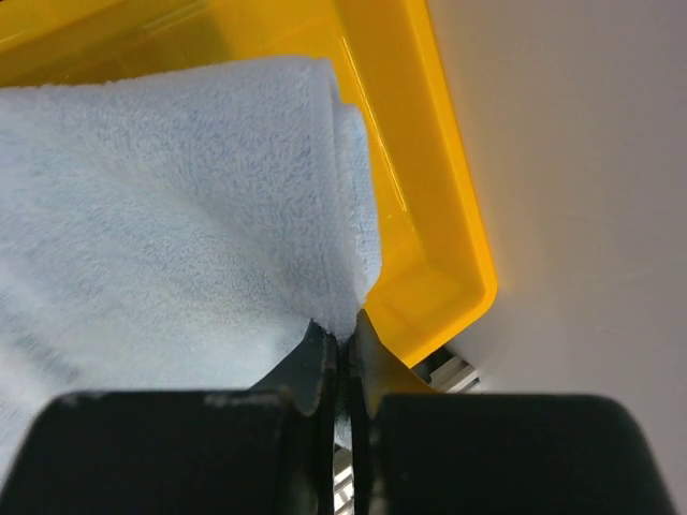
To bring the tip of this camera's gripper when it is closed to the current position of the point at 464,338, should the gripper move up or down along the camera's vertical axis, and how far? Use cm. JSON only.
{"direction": "down", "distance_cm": 5.2}

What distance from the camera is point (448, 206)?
25.9 centimetres

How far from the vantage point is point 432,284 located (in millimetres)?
303

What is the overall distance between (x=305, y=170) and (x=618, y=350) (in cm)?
21.2

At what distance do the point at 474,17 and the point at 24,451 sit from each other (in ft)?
0.703

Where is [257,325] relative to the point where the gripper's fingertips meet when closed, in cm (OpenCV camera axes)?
(-3.4, 0.5, 1.5)

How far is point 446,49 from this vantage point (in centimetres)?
21.2

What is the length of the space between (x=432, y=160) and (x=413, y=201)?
45mm

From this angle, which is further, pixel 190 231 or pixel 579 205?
pixel 579 205

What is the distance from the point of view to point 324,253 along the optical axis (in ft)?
0.400

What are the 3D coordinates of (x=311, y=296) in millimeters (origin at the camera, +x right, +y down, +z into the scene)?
(-11, 11, 128)

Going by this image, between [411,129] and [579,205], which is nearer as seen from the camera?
[579,205]

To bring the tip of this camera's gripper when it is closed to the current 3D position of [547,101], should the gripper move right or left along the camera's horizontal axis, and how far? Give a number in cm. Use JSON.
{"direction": "right", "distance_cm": 8.8}

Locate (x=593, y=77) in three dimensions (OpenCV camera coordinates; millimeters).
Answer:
(93, -70, 158)

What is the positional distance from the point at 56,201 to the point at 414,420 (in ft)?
0.533

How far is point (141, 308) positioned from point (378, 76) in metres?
0.176

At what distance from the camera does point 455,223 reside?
263 mm

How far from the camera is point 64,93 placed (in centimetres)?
13.3

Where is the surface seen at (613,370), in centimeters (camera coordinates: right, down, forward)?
(15.7, 6.4, 24.6)

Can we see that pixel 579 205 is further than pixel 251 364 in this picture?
Yes

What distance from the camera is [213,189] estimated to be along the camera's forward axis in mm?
134

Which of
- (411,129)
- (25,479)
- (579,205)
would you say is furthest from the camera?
(411,129)

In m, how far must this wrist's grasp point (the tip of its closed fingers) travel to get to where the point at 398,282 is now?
0.168

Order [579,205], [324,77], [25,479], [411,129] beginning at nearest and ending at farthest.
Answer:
[25,479] < [324,77] < [579,205] < [411,129]

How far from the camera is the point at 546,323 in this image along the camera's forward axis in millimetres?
275

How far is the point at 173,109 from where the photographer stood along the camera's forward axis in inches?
5.00
